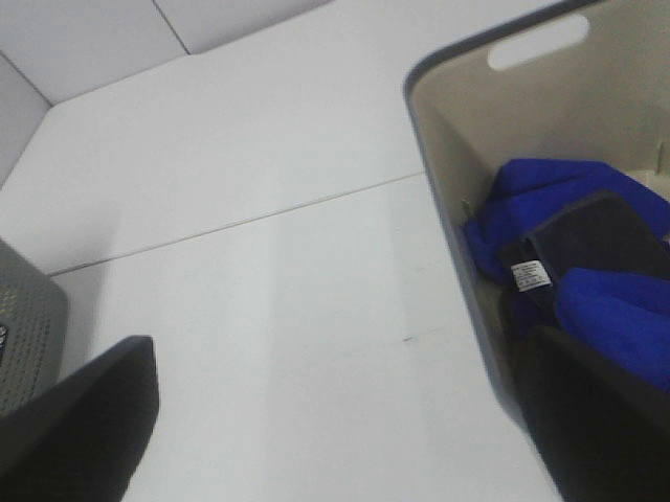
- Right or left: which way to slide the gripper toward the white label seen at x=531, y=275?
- The white label seen at x=531, y=275? right.
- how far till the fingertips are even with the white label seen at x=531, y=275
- Estimated 31.6 centimetres.
